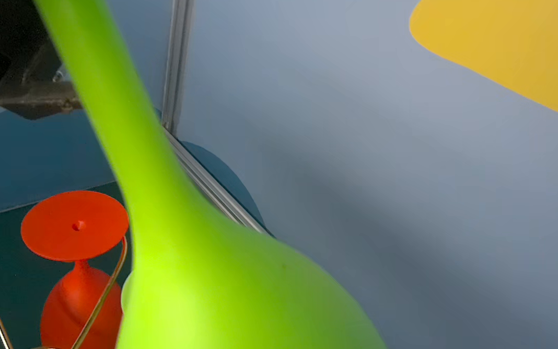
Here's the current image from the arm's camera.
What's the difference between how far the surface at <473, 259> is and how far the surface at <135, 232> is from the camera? Roughly 422 mm
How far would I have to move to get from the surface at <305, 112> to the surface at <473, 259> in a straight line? Roughly 323 mm
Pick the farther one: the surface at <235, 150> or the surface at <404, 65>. The surface at <235, 150>
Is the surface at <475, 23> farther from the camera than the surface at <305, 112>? No
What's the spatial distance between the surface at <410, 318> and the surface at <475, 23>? Roughly 402 mm
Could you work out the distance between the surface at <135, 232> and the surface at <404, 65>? Roughly 491 mm
